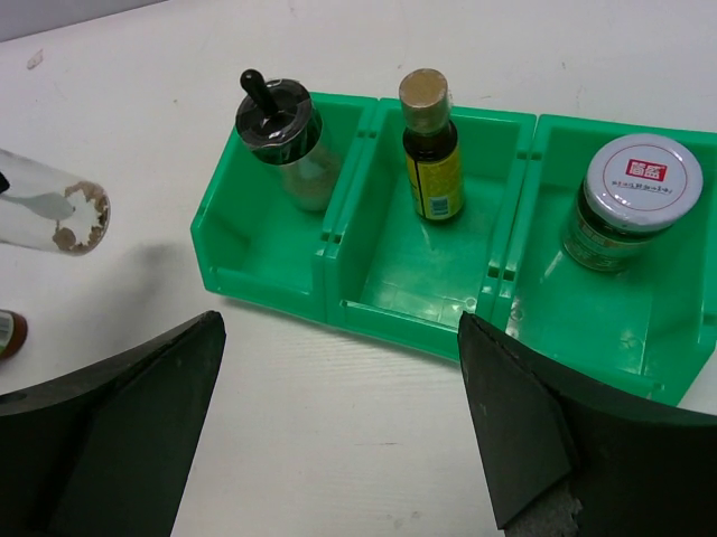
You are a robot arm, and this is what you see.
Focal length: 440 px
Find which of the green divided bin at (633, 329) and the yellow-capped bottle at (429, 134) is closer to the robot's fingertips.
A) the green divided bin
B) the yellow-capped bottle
B

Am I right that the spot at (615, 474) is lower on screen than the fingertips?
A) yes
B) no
A

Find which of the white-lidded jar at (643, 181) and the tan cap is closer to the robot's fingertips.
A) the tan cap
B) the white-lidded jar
A

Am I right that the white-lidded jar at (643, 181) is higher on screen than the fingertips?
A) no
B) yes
B

